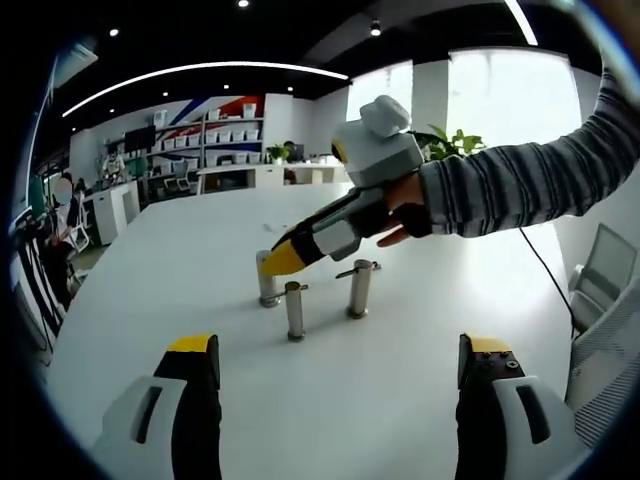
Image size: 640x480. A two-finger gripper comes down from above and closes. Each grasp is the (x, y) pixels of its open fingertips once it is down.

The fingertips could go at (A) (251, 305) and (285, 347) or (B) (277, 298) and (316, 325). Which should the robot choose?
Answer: B

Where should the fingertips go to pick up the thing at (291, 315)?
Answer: [[276, 308], [316, 315]]

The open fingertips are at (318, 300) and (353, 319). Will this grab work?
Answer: No

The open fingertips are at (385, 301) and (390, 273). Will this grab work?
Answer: No

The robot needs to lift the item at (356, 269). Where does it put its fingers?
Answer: [[342, 281], [375, 296]]

